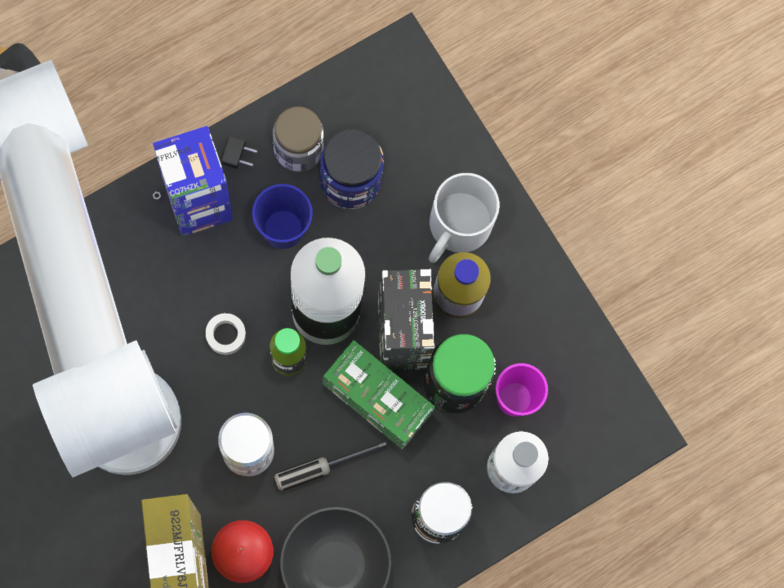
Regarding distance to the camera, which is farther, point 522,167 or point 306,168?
point 522,167

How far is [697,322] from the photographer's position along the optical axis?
3.36 metres

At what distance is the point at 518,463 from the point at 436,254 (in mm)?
301

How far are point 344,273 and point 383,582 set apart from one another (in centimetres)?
42.2

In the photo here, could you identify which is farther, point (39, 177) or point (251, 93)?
point (251, 93)

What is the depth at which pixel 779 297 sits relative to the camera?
3379 millimetres

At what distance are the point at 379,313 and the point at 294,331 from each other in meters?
0.15

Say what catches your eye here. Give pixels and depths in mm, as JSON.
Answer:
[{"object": "screwdriver", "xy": [316, 468], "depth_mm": 2399}]

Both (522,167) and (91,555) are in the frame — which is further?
(522,167)

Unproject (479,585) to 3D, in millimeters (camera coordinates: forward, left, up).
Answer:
(3254, -151, -501)

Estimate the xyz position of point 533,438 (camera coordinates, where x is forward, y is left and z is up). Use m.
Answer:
(2.325, -0.174, -0.178)

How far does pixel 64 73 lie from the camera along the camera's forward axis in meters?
3.40

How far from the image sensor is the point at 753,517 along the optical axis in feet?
10.82

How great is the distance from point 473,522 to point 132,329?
505 millimetres

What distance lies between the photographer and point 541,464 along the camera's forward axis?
7.595 ft

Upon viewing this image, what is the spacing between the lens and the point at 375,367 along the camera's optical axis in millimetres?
2382

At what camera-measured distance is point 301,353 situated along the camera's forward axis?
2.35 m

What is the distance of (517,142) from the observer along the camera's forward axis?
134.44 inches
